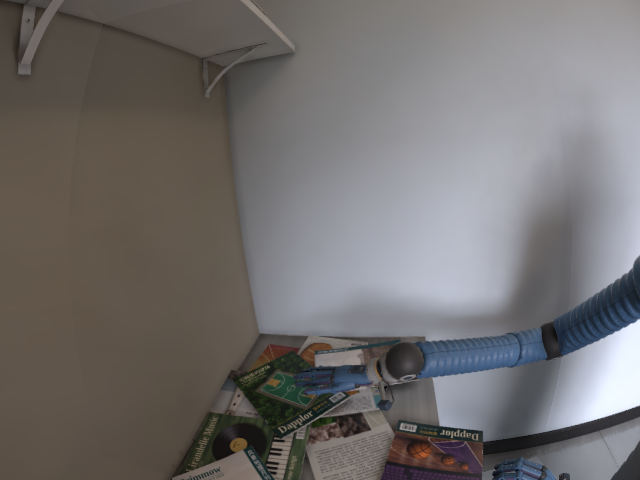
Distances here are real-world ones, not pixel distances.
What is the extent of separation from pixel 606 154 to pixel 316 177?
0.992 meters

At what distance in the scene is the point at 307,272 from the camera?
1.049m

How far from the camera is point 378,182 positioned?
922mm

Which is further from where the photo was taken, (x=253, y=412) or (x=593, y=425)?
(x=593, y=425)

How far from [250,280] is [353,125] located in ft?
2.037

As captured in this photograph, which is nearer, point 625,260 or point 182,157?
point 182,157

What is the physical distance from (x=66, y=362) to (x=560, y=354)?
3.610 ft

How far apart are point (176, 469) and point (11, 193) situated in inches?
26.31

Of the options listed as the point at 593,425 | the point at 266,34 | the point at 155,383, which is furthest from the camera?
the point at 593,425

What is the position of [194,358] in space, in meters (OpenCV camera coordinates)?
(-0.317, 0.299, 0.729)

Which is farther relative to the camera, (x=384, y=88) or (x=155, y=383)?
(x=384, y=88)

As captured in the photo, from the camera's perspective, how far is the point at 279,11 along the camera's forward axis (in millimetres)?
811

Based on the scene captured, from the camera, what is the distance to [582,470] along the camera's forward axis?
86.6 cm

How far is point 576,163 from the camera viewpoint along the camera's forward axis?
776mm

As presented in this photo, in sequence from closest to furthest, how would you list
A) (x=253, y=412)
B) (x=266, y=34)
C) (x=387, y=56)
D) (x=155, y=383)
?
(x=155, y=383) → (x=266, y=34) → (x=253, y=412) → (x=387, y=56)

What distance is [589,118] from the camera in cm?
72.1

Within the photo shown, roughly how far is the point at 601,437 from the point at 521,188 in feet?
4.867

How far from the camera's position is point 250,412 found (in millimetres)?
750

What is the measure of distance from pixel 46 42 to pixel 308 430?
0.936 m

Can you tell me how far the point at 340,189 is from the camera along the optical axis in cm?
94.9

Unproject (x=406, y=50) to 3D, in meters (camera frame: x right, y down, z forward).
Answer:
(0.249, -0.546, 0.790)

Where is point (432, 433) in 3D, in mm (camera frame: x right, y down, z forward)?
(267, 459, 632)

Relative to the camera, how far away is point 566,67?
69.2cm
